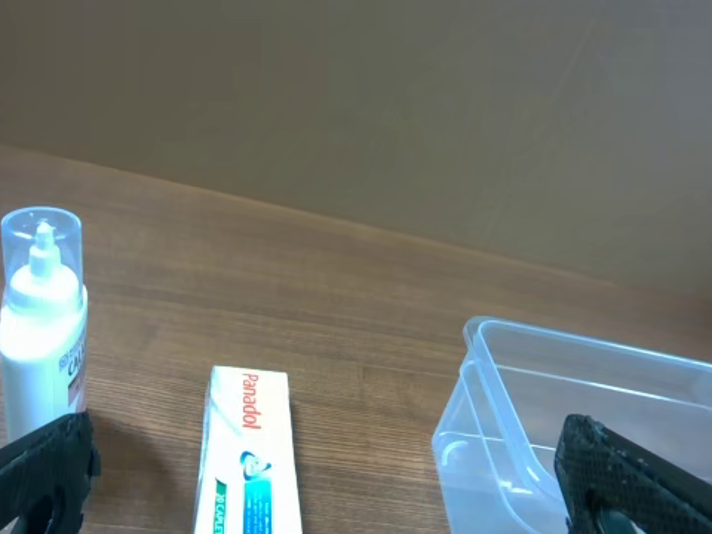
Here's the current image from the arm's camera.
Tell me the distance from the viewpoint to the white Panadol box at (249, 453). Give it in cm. ~25.6 cm
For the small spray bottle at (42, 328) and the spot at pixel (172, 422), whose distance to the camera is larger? The spot at pixel (172, 422)
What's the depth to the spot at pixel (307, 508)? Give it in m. ~0.270 m
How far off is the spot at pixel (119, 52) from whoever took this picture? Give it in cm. ~50.2 cm
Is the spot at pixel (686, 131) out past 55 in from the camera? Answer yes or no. No
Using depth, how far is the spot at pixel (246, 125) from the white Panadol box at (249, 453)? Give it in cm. ~40.3 cm
